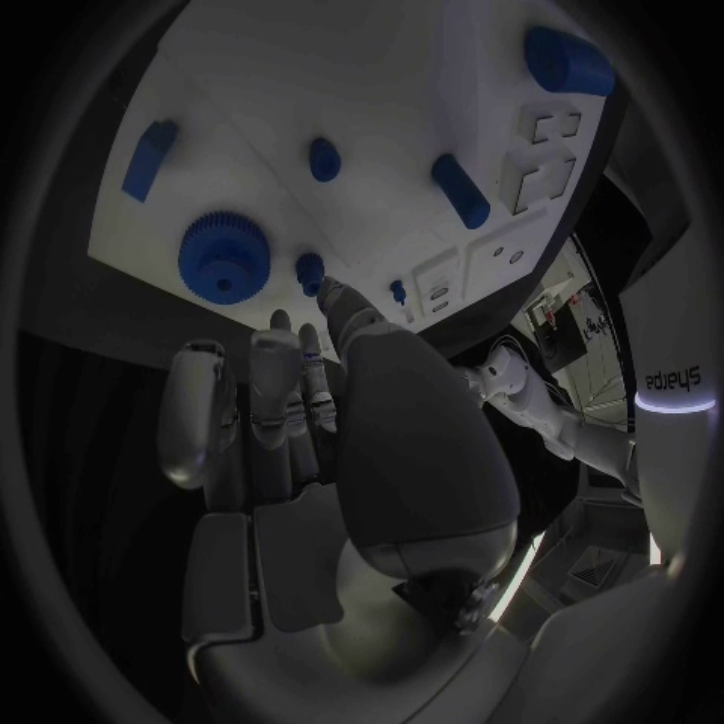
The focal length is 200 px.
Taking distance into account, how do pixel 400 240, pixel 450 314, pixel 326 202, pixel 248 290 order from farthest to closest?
pixel 450 314
pixel 400 240
pixel 248 290
pixel 326 202

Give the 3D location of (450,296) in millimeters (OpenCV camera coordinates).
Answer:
(124, -70, 252)

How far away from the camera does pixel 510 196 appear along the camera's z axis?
4.62 inches

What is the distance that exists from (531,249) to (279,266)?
0.32 metres

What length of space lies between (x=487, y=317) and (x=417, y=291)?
0.30 m

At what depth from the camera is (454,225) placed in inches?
6.17

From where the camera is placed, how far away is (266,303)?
0.17 m

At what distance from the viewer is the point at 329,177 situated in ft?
0.24

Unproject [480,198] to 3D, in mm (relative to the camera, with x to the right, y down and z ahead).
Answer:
(63, -68, 81)

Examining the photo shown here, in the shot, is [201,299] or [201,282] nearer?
[201,282]

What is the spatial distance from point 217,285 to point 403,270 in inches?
6.47

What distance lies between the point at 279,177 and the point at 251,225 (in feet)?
0.12

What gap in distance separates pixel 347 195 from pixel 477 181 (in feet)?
0.31

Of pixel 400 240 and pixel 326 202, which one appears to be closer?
pixel 326 202

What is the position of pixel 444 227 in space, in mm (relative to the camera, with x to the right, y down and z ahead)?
(76, -96, 156)

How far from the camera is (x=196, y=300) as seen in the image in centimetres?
13.0

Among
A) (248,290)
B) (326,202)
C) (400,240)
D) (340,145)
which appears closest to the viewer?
(340,145)

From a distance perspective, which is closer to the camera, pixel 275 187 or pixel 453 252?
pixel 275 187

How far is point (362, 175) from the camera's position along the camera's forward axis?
0.09 m

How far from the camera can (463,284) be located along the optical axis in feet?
0.81

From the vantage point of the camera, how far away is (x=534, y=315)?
119.1 centimetres

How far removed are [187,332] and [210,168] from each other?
0.469 feet

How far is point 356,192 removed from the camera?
10.1 cm
